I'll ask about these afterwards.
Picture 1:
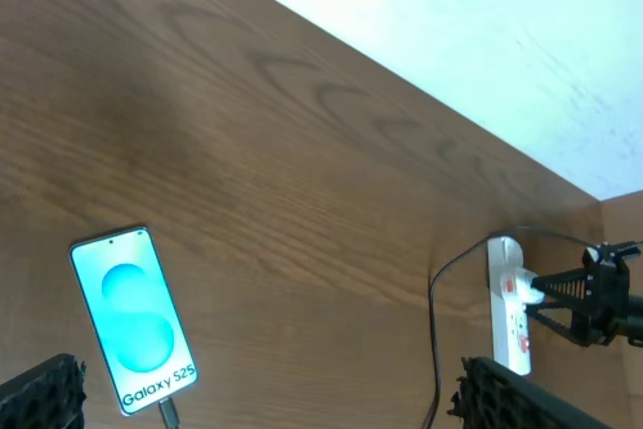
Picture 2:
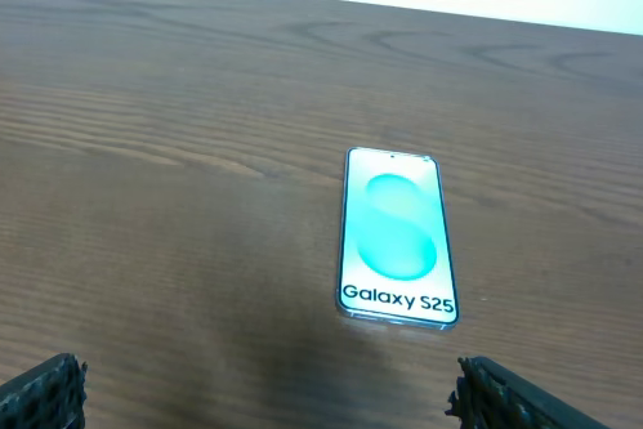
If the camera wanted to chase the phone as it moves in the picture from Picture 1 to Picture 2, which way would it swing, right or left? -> Right
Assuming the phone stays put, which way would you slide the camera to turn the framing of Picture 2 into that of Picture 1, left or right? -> Right
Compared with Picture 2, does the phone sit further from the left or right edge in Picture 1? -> Right
